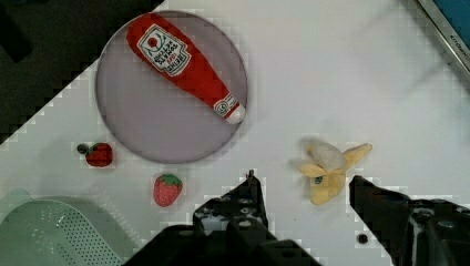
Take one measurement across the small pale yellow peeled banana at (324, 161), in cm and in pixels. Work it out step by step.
Actual size ≈ 7.7 cm
Endpoints: (307, 149), (345, 176)
Size in the image = √((345 − 307)² + (176 − 149)²) = 47 px
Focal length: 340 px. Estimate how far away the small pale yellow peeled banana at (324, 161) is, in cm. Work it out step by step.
Distance = focal length × actual size / size in the image = 340 × 7.7 / 47 = 55.7 cm
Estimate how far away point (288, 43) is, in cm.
59.1
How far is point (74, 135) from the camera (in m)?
0.582
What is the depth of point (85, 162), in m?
0.582
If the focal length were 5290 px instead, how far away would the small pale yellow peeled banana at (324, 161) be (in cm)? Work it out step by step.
Distance = focal length × actual size / size in the image = 5290 × 7.7 / 47 = 866.7 cm
